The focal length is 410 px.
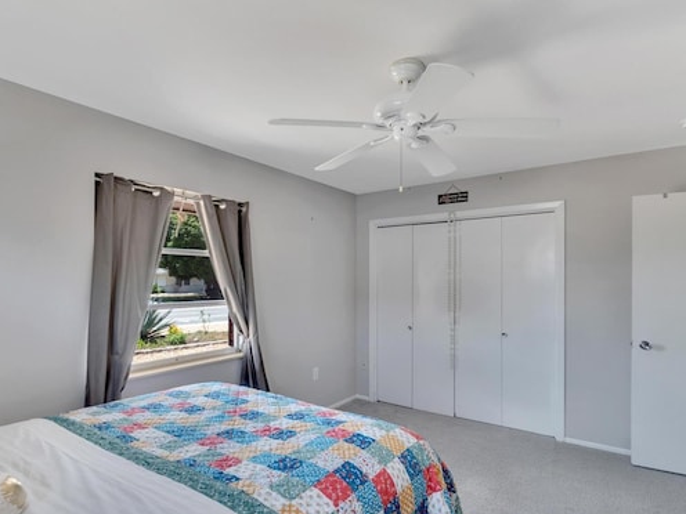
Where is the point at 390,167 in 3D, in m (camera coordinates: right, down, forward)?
(0.42, -0.78, 3.62)

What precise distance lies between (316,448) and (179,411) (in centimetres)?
86

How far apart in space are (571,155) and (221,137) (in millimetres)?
2687

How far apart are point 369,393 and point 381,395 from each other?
129 mm

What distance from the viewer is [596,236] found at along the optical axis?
3.34m

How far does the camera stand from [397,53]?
1.78 meters

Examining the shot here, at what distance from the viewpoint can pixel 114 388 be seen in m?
2.41

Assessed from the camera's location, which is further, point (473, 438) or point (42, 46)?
point (473, 438)

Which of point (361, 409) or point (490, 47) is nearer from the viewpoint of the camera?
point (490, 47)

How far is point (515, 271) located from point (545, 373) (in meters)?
0.93

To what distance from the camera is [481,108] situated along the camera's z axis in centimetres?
234

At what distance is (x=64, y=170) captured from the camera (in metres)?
2.29

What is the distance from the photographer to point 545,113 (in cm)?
241

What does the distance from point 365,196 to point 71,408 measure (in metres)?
3.36

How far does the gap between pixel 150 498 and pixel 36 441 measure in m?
0.76

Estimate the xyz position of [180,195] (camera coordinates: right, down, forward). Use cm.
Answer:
(-117, -44, 295)

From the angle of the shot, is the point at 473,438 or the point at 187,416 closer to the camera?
the point at 187,416

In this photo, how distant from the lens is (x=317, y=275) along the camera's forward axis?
4.12 m

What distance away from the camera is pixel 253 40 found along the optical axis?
1.71 metres

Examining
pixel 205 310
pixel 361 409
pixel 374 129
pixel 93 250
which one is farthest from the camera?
pixel 361 409

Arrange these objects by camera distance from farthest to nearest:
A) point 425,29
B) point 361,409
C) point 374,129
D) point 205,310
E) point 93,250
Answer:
point 361,409
point 205,310
point 93,250
point 374,129
point 425,29

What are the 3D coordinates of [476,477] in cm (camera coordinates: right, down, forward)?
(92, 152, 278)

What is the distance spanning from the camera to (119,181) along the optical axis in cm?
253
